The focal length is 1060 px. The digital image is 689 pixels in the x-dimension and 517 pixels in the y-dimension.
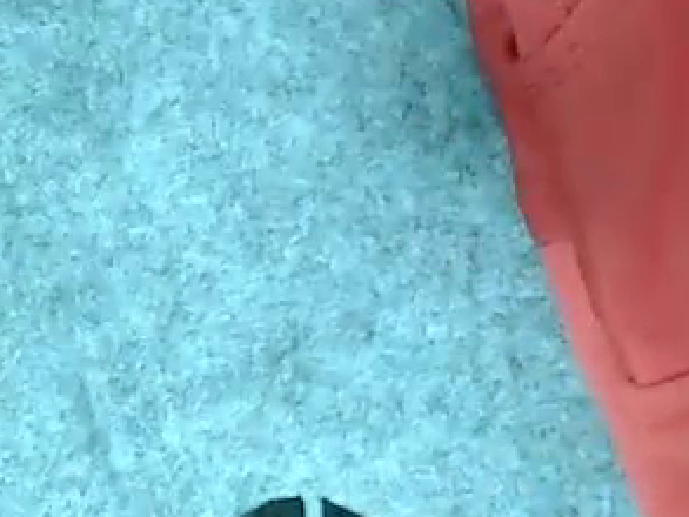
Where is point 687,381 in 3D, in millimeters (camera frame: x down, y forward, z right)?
(23, 198, 65)

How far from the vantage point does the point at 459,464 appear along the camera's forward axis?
205mm

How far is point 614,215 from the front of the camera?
19.7 centimetres

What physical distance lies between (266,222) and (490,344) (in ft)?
0.160

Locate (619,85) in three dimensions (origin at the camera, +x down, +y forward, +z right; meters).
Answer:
(-0.031, 0.194, 0.050)

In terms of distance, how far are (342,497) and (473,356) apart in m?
0.039

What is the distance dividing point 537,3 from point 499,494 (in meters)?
0.092

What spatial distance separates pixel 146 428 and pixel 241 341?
0.088ft

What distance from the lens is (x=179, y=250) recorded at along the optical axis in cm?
20.8

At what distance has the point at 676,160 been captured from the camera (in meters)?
0.194

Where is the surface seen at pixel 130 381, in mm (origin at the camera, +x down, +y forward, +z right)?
(25, 212, -43)

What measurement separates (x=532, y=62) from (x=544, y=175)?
0.020 metres

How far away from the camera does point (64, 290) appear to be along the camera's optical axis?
0.212 metres

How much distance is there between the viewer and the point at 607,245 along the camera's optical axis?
7.77 inches

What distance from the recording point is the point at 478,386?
203 millimetres

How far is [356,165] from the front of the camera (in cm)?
20.2

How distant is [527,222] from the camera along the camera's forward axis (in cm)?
19.9
